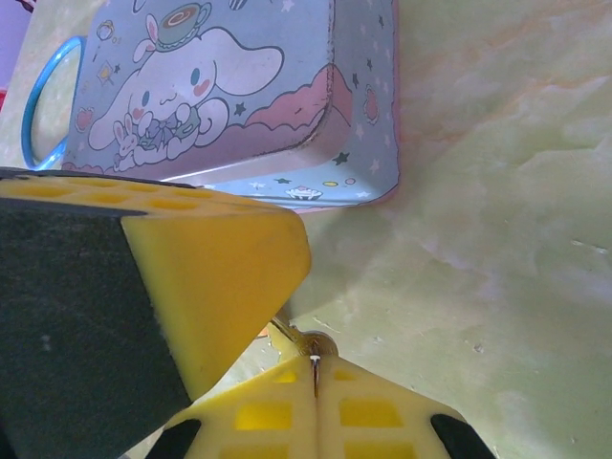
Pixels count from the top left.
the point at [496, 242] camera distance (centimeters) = 15.0
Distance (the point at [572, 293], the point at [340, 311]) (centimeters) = 9.5
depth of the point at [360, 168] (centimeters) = 14.9
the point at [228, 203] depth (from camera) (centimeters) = 8.4
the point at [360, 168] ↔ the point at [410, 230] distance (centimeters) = 4.2
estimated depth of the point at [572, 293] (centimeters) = 13.3
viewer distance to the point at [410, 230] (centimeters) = 17.1
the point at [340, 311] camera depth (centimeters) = 18.1
